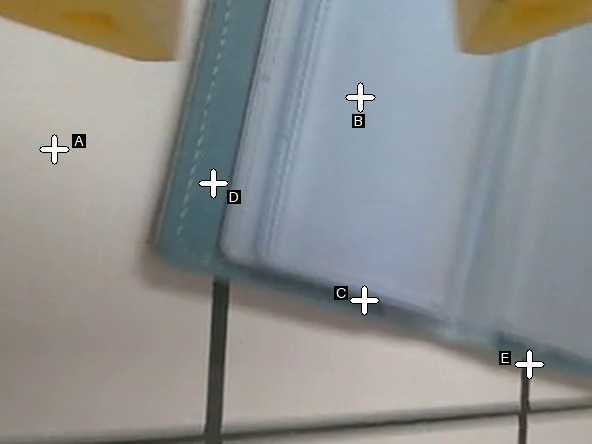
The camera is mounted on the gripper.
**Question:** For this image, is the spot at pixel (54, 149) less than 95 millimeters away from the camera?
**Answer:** no

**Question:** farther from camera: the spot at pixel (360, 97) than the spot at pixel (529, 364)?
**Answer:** no

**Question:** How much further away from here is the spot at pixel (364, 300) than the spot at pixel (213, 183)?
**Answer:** 24 millimeters

